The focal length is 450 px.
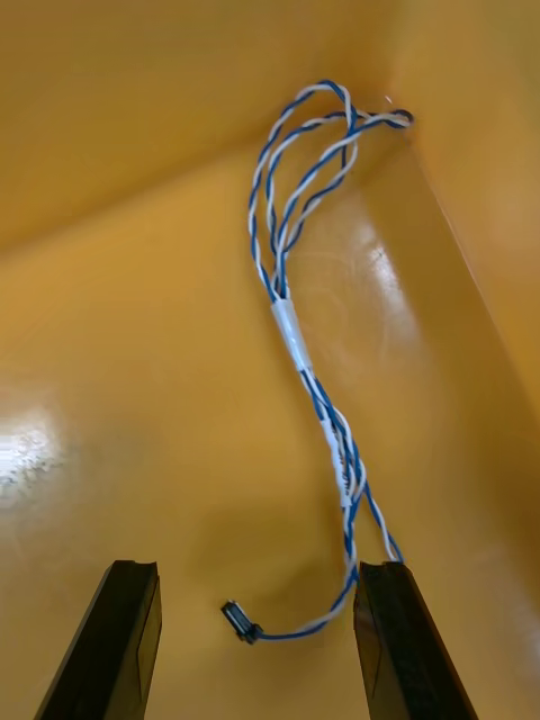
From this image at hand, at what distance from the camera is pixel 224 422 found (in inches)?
4.99

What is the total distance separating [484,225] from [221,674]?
143 millimetres

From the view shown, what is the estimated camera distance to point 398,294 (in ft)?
0.419

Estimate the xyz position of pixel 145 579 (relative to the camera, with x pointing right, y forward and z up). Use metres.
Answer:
(-0.024, 0.092, -0.046)

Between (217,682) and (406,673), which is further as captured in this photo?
(217,682)

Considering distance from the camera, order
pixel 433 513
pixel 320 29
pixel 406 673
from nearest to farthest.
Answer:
pixel 406 673 → pixel 320 29 → pixel 433 513

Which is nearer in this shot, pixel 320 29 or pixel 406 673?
pixel 406 673

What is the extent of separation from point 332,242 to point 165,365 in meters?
0.060

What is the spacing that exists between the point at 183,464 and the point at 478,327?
0.093 m

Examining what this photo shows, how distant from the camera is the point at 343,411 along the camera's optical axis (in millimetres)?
126

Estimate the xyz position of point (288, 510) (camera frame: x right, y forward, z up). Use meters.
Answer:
(0.008, 0.125, -0.043)

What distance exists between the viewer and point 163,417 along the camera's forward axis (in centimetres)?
12.7

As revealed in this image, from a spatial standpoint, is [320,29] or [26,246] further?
[26,246]

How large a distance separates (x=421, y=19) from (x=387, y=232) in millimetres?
51

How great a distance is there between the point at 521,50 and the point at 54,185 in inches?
4.38

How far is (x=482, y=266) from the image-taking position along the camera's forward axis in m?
0.124

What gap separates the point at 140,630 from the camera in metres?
0.084

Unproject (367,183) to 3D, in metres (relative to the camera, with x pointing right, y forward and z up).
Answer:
(0.031, 0.129, 0.051)

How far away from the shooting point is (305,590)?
12.4cm

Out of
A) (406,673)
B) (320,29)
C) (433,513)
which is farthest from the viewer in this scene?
(433,513)

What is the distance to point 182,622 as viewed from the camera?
0.408 feet

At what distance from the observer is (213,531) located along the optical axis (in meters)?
0.125

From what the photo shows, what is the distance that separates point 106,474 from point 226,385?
4.3 cm
